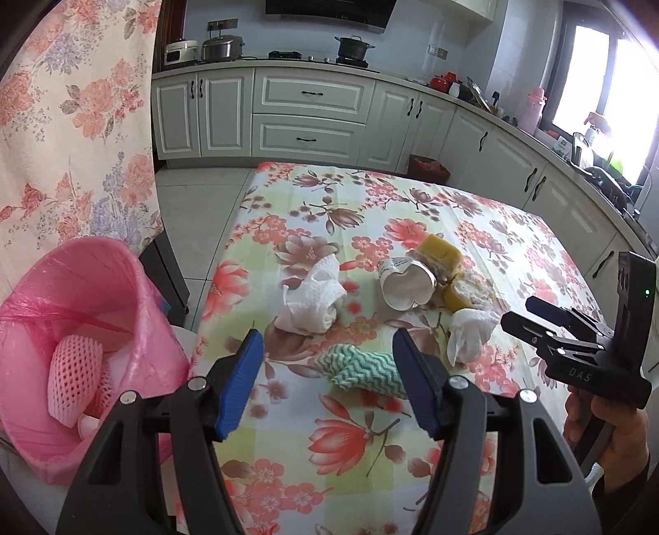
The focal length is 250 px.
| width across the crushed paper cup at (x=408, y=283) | 5.4cm |
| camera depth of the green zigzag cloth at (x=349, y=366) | 19.5cm |
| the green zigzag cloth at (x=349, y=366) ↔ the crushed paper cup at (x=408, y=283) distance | 10.2cm |
